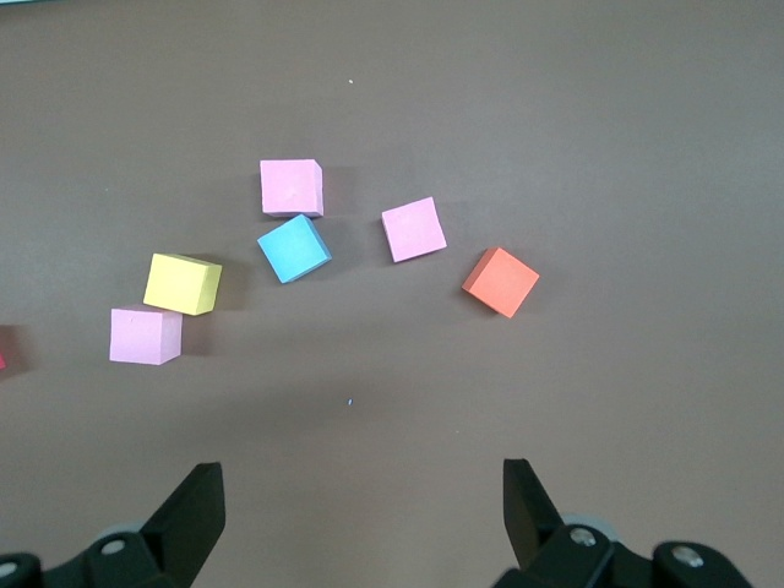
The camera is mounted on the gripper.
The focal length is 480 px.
Does a leftward translation of the gripper move it away from the light blue block at (295, 250)? no
The pink cube at (289, 180) stays where it is. Does the pink block at (412, 226) need to be moved left or right to reach it? left
